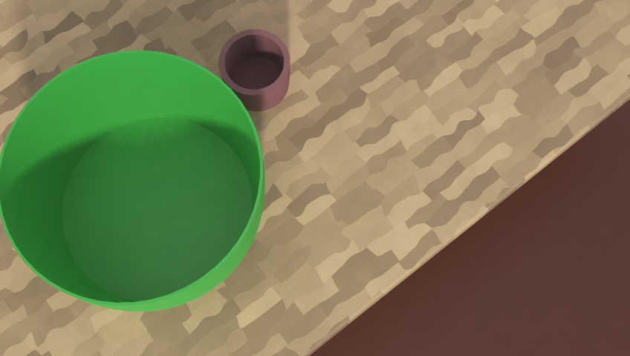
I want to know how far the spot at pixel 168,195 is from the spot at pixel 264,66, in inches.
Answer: 4.6 inches
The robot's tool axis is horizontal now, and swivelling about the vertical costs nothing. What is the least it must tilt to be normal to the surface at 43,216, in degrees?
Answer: 12 deg
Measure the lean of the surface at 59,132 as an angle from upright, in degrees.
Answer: 8 deg
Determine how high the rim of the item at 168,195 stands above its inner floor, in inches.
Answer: 3.4 inches
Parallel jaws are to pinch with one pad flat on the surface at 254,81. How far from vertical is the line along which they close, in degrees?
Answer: 0 deg
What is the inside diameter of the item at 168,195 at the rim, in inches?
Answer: 6.0 inches
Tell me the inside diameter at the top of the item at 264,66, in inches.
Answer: 1.6 inches
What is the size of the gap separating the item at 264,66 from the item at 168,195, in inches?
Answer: 0.6 inches
